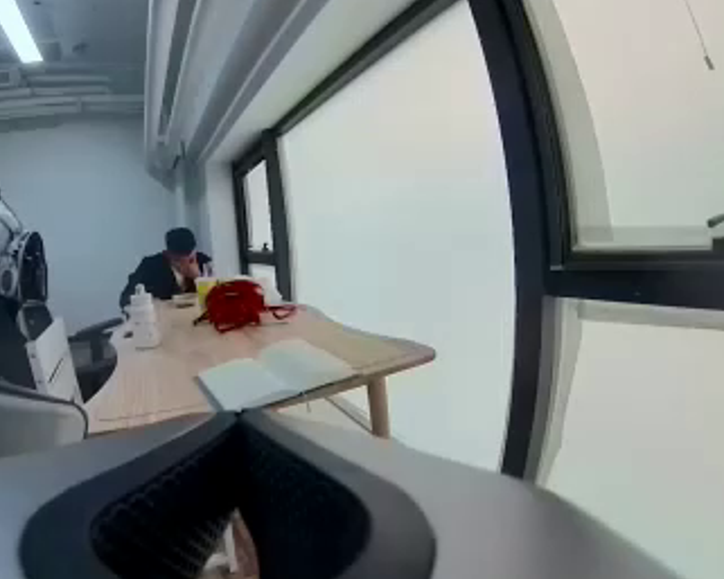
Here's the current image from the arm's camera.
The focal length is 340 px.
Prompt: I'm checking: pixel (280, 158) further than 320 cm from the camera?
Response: no

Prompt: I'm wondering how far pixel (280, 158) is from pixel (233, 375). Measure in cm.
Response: 179.6

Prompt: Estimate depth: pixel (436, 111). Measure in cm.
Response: 110.7

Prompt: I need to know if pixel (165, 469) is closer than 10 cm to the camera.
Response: yes

